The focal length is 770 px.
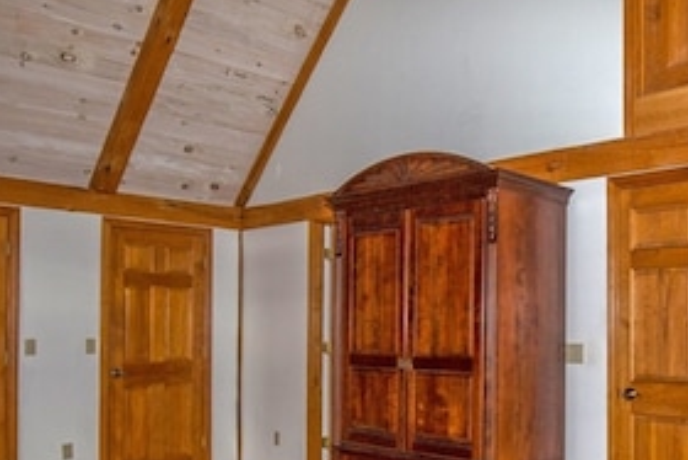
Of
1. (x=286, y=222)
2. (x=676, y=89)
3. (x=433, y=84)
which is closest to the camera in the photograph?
(x=676, y=89)

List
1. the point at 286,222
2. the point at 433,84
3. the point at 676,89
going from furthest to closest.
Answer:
the point at 286,222
the point at 433,84
the point at 676,89

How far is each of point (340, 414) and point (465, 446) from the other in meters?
0.95

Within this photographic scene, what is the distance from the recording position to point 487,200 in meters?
3.79

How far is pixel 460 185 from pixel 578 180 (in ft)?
2.49

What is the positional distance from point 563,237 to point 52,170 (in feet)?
12.6

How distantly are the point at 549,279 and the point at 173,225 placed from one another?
362cm

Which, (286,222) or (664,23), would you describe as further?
(286,222)

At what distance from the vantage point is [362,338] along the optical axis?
14.4 feet

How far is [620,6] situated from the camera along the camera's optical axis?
4.09 metres

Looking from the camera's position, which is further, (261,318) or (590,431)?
(261,318)

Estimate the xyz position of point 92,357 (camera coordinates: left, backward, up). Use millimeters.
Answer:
(1825, -6198, -983)

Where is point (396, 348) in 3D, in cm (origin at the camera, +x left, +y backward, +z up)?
(-30, -417, -64)

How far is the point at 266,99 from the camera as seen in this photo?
20.9 feet

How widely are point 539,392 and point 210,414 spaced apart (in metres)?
3.56

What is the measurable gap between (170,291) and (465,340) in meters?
3.45

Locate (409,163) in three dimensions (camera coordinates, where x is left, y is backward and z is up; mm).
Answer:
(-373, -4231, 353)

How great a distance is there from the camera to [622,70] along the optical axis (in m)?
4.04

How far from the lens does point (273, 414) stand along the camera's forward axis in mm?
6422

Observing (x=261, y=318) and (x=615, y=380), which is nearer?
(x=615, y=380)

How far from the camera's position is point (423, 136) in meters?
5.26

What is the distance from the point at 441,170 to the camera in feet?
13.3

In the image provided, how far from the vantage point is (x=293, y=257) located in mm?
6415
